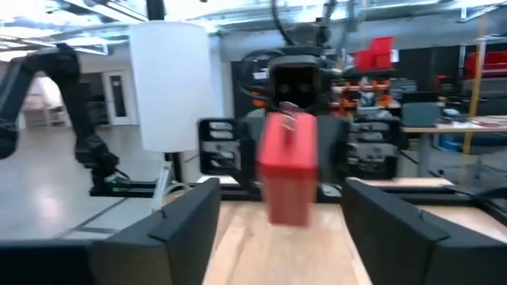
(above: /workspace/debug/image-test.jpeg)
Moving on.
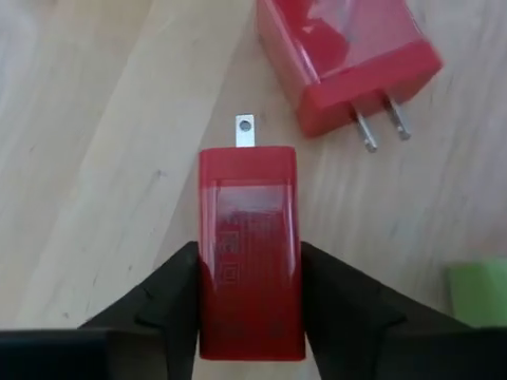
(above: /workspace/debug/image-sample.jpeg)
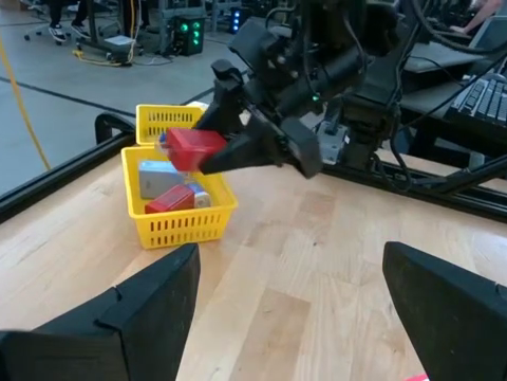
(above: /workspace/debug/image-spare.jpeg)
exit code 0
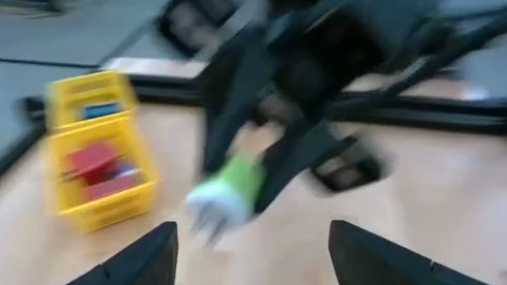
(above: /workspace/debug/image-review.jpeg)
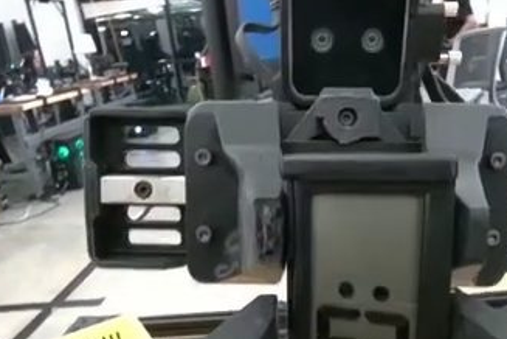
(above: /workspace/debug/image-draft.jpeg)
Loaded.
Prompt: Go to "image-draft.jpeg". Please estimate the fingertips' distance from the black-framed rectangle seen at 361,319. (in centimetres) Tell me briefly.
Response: 0.7cm in a straight line.

